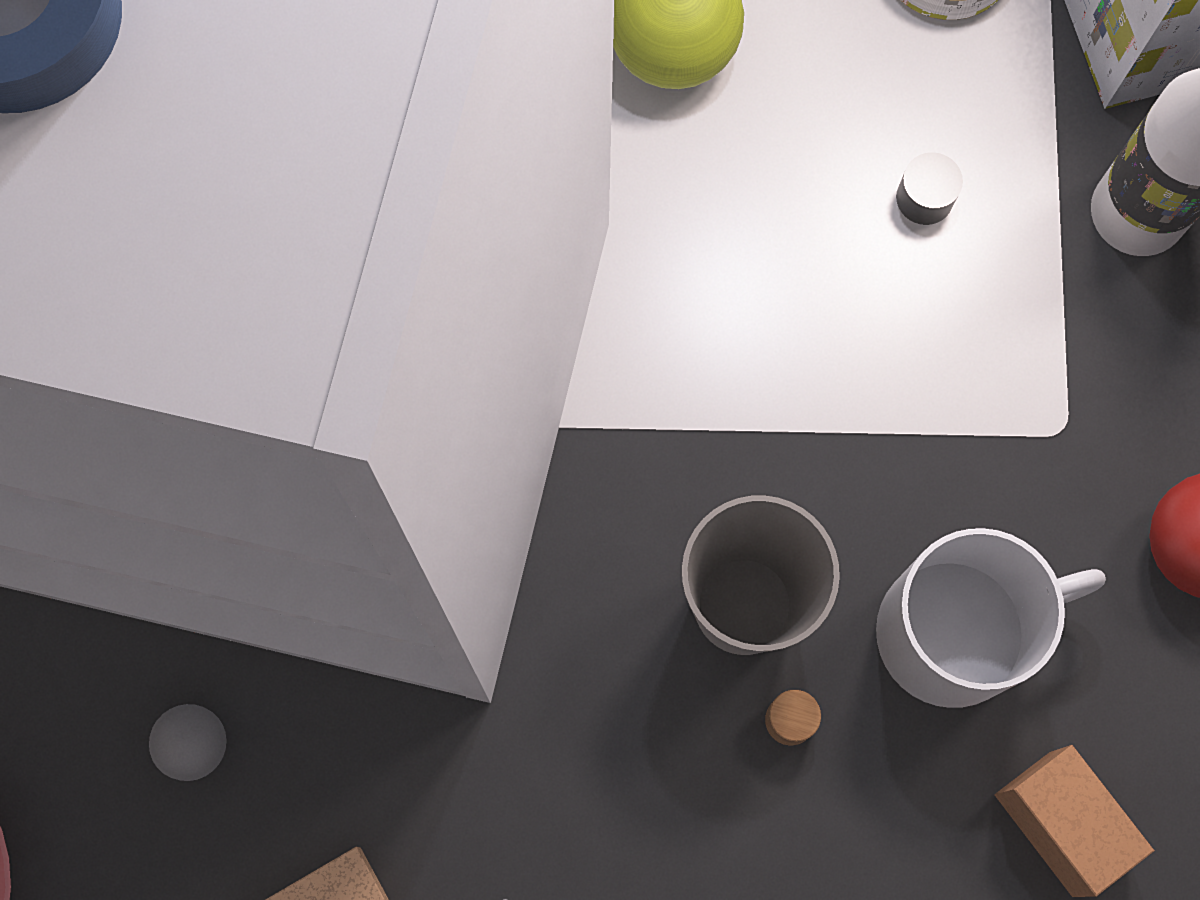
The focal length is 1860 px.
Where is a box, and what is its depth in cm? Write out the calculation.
Position in the image: (1074, 823)
Edge pixels: (1031, 767), (1117, 879)
Size in pixels = √((1117 - 1031)² + (879 - 767)²) = 141 px
True size ≈ 7.4 cm
Distance from the camera = focal length · true size / size in pixels = 1860 · 7.4 / 141 = 97.6 cm
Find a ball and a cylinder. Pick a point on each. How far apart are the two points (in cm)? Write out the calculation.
Ball: pixel (187, 742), depth ≈ 103.0 cm
Cylinder: pixel (793, 717), depth ≈ 104.8 cm
Offset across the image ≈ 33.8 cm
Depth offset = 104.8 - 103.0 = 1.8 cm
Straight-line distance = √(offset across the image² + depth offset²) = √(33.8² + 1.8²) = 33.8 cm
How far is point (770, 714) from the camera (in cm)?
104.9
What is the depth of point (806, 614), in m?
1.028
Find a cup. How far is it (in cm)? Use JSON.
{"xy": [759, 574], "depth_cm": 109.3}
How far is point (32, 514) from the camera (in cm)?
88.7
